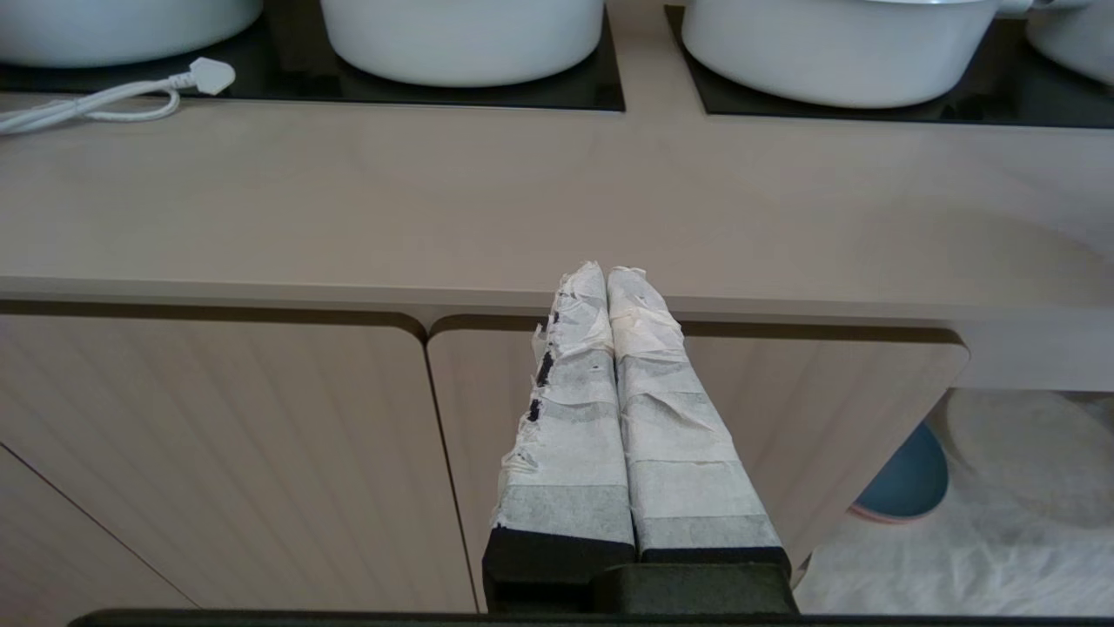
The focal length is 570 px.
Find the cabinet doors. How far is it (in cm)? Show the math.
Location: (218, 454)
Endpoints: (18, 456), (445, 464)
Apparent size = √((445 − 18)² + (464 − 456)²) = 427 px
True size ≈ 42.4 cm
Distance from the camera = focal length × true size ÷ apparent size = 570 × 42.4 ÷ 427 = 56.6 cm
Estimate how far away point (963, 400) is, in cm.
88.2
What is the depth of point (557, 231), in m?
0.435
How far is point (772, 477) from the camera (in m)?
0.540
